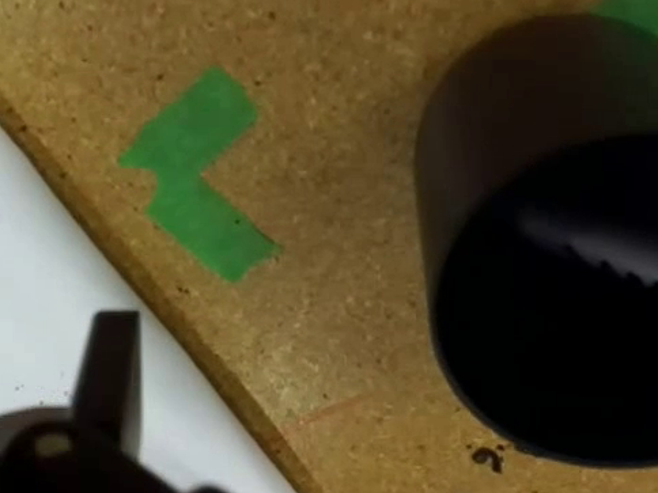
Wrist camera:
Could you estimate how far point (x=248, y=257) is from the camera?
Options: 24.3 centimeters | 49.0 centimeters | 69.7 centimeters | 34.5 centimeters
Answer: 34.5 centimeters
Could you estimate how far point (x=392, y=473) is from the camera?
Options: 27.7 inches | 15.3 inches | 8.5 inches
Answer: 15.3 inches
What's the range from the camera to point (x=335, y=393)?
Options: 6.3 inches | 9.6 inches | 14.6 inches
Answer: 14.6 inches
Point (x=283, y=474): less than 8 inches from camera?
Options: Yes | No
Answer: No
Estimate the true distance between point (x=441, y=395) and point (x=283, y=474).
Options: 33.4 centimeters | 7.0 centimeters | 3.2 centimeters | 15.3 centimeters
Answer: 7.0 centimeters
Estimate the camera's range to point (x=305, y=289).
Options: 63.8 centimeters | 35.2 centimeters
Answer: 35.2 centimeters
